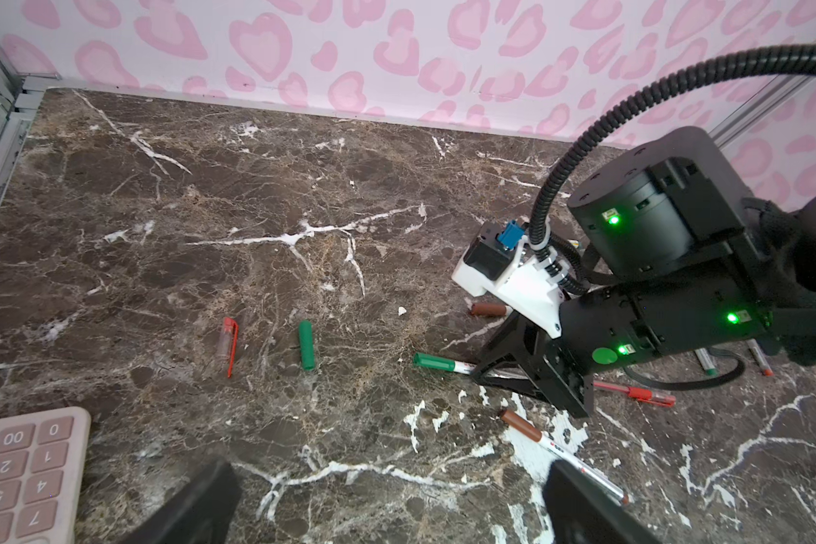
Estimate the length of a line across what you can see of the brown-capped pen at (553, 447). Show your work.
Actual span ≈ 15.2 cm
Edge pixels: (502, 411), (629, 501)
Span in the image = sqrt((629 - 502)^2 + (501 - 411)^2) = 156 px
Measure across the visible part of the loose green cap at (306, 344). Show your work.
Actual span ≈ 4.4 cm
Edge pixels: (304, 320), (309, 370)
Span in the image = sqrt((309 - 304)^2 + (370 - 320)^2) = 50 px
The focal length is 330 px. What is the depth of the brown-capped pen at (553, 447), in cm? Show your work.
Depth = focal length * actual span / span in the image = 330 * 15.2 / 156 = 32.2 cm
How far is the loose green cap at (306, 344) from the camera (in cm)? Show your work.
Depth = focal length * actual span / span in the image = 330 * 4.4 / 50 = 29.0 cm
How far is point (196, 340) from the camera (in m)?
0.292
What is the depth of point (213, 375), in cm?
28.3
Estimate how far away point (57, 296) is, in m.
0.280
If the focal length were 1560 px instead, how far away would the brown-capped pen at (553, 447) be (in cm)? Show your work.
Depth = focal length * actual span / span in the image = 1560 * 15.2 / 156 = 152.0 cm
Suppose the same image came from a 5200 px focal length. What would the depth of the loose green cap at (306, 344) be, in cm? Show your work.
Depth = focal length * actual span / span in the image = 5200 * 4.4 / 50 = 457.6 cm
